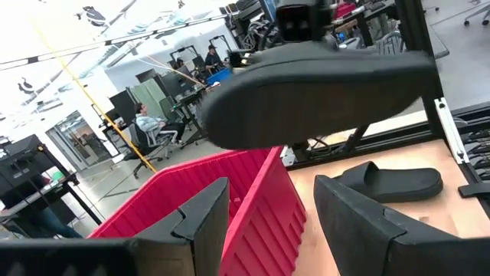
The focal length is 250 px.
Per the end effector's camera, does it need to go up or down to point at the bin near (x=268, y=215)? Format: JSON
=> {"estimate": "down"}
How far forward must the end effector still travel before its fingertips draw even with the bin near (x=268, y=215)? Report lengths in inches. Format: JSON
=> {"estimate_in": 10.5}
